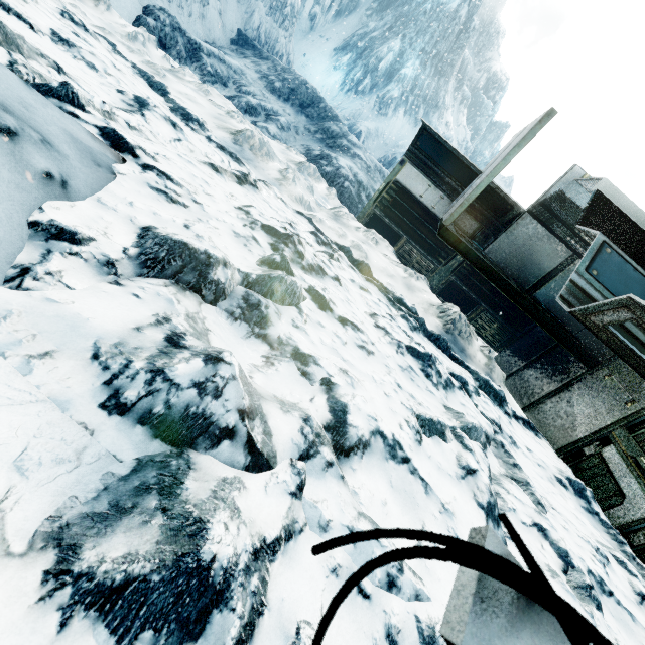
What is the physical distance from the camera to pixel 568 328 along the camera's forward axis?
28.3ft

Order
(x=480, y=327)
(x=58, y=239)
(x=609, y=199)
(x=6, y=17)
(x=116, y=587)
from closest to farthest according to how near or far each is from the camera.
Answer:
(x=116, y=587)
(x=58, y=239)
(x=6, y=17)
(x=609, y=199)
(x=480, y=327)

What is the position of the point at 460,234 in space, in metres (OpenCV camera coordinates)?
(3.49, -2.23, 8.17)

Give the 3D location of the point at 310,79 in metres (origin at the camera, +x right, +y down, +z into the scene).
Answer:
(-1.08, -22.73, 30.12)

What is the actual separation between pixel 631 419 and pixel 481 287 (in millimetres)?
6027

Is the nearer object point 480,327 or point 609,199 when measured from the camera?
point 609,199

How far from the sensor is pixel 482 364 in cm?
824

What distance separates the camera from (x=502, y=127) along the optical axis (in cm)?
4462

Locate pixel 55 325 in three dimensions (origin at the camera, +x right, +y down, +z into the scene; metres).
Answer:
(-1.08, 0.01, 1.31)

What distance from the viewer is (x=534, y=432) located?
6672mm

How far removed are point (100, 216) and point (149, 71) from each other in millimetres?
9112

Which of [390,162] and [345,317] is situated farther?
[390,162]

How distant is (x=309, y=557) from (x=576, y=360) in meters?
9.48

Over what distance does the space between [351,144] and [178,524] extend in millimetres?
19597

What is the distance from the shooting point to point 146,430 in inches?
48.3

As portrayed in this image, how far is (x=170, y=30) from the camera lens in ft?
44.9

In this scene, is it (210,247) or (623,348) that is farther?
(623,348)

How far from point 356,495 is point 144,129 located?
5024 mm

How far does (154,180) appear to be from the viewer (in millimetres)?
2881

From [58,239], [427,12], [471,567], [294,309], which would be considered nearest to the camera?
[471,567]

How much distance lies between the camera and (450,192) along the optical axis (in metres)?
10.1

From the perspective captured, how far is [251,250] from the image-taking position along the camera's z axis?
130 inches

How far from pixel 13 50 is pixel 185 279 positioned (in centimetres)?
362
